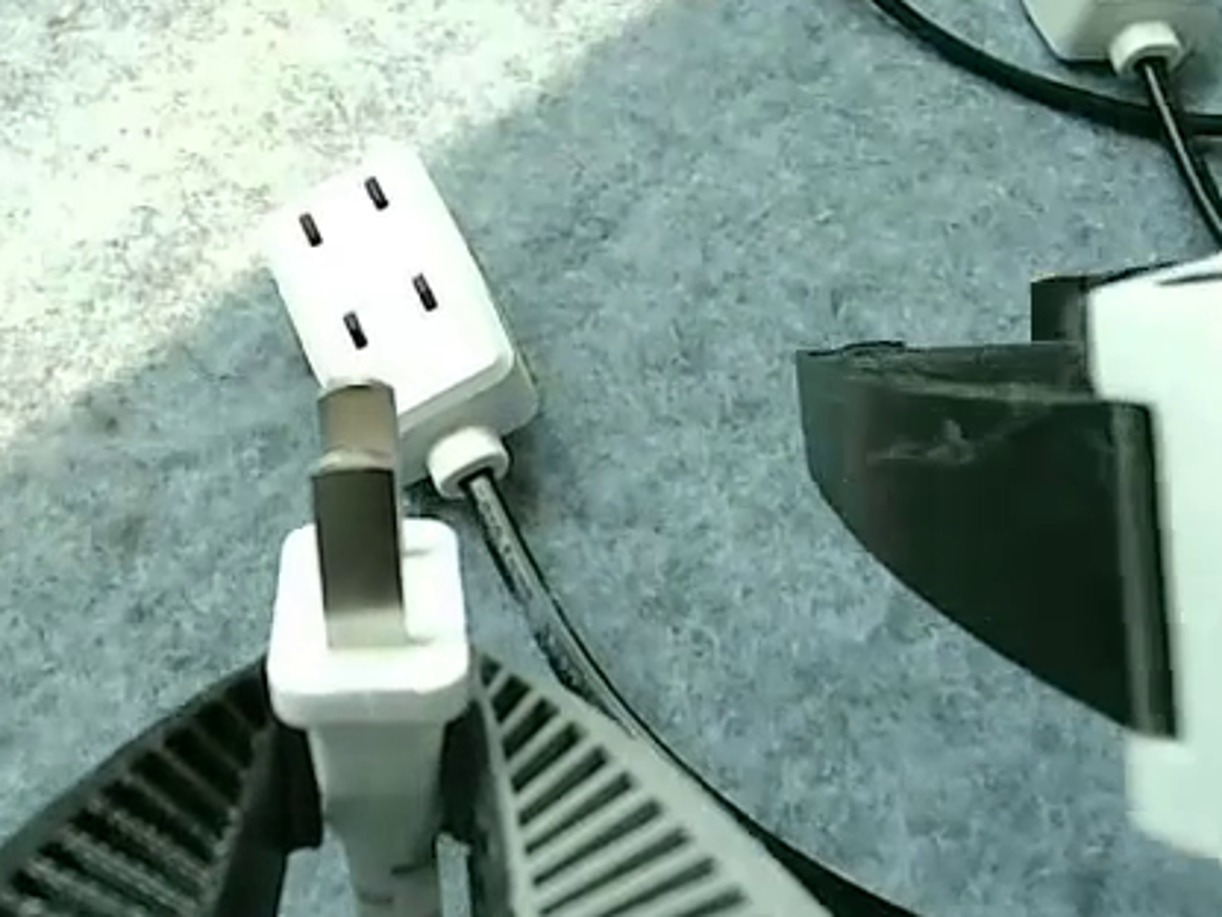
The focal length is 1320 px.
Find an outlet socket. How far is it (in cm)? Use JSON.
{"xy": [400, 304], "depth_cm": 20.1}
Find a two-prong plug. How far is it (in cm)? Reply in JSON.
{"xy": [362, 615], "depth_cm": 10.3}
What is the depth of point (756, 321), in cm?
22.8
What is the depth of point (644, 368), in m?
0.222
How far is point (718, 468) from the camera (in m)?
0.211
